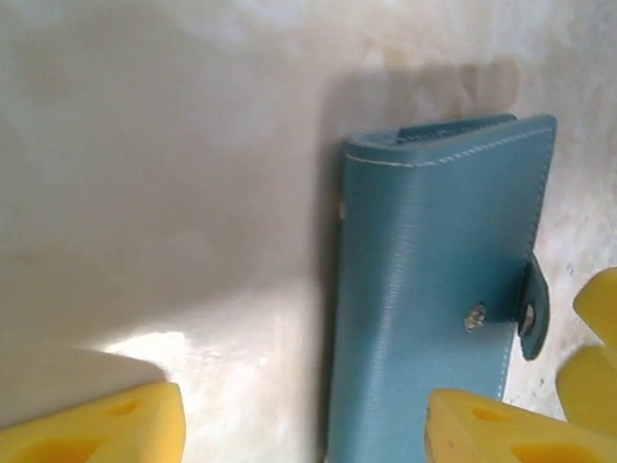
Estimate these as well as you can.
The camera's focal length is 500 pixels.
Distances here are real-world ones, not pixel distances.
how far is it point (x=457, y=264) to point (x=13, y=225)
9.3 centimetres

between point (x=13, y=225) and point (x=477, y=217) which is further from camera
point (x=477, y=217)

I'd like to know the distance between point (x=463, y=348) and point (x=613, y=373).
3.7 centimetres

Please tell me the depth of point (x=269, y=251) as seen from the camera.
10.2 centimetres

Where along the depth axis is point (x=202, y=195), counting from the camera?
8.7 centimetres

